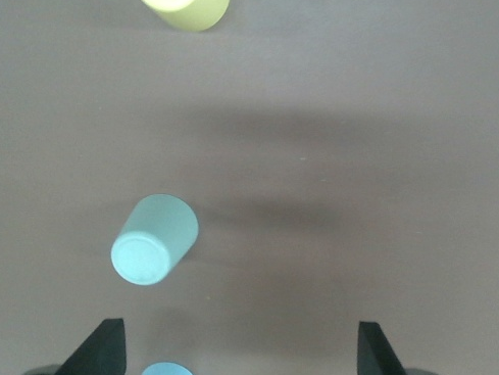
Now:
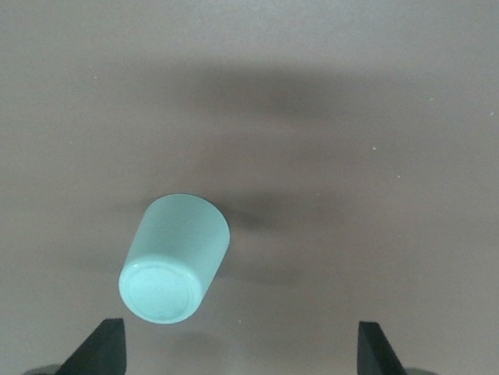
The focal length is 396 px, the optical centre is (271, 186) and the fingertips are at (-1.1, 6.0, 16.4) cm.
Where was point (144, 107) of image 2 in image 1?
[135, 131]
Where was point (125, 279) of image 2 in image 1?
[115, 248]
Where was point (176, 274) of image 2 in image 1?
[153, 247]
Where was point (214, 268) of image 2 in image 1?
[184, 250]
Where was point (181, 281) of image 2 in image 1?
[156, 253]
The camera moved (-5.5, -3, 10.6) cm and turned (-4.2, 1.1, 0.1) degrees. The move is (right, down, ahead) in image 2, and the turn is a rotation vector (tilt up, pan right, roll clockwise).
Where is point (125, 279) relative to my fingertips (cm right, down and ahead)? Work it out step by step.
Same point in image 1: (115, 248)
Lens distortion: small
With the camera's turn undone = (115, 248) rotated by (4.2, -1.1, -0.1) degrees = (108, 219)
Shift in y = 219 − 279 = -60 px
Pixels from centre = 219 − 186 = 33 px
Depth = (focal length × move down − pixels from centre × move ahead) / shift = (396 × (-3) − 33 × 10.6) / (-60) = (-1188 − 349.8) / (-60) = -1537.8 / (-60) = 25.6 cm
Right of the camera = (x − centre x) × depth / focal length = (125 − 271) × 25.6 / 396 = -9.4 cm
Down from the camera = (y − centre y) × depth / focal length = (279 − 186) × 25.6 / 396 = 6.0 cm
Offset = (right, down, depth) − fingertips = (-9.4, 6.0, 25.6) − (-1.1, 6.0, 16.4) = (-8.3, 0.0, 9.2) cm
Between the fingers? no
